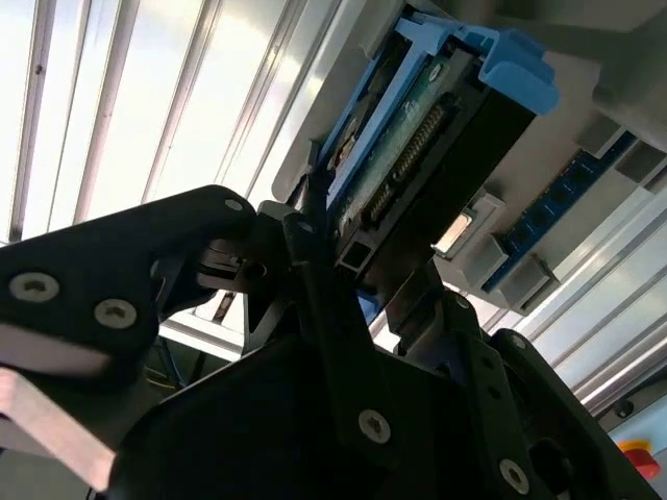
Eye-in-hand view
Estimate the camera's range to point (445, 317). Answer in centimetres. The z-distance from the camera to point (445, 317) is 11.1 centimetres.
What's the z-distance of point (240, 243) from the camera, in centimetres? Along the camera's viewing axis, point (240, 243) is 10.2 centimetres out.
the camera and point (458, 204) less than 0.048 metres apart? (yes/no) No
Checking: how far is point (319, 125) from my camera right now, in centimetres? The estimated depth of point (319, 125) from the camera is 25.1 centimetres.
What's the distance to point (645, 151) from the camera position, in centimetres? Seen from the camera, point (645, 151) lies at a depth of 24.2 centimetres.
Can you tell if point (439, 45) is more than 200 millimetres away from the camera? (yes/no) No
